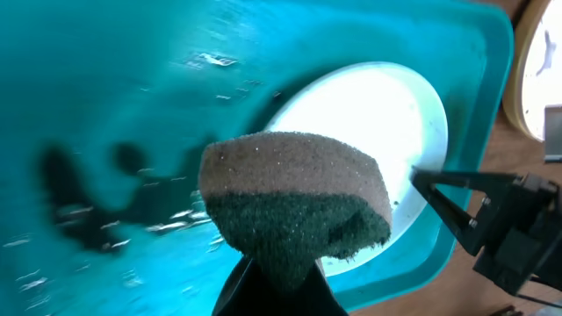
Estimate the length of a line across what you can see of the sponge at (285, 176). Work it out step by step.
True size: about 3.6 cm
Edge pixels: (263, 133), (327, 256)
Size in pixels = sqrt((327 - 263)^2 + (256 - 133)^2) = 139 px
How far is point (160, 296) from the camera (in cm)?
21.7
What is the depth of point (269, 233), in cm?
6.8
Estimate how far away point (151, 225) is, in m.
0.20
